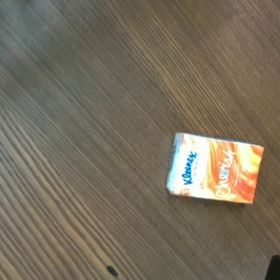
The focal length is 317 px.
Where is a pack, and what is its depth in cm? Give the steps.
Pixel: (216, 168)
Edges: (172, 162), (258, 176)
Size in the image = sqrt((258 - 172)**2 + (176 - 162)**2) = 87 px
True size ~ 7.5 cm
Distance = focal length * true size / size in the image = 317 * 7.5 / 87 = 27.3 cm
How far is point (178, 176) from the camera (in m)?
0.266
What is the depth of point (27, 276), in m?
0.286
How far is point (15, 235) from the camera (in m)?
0.283
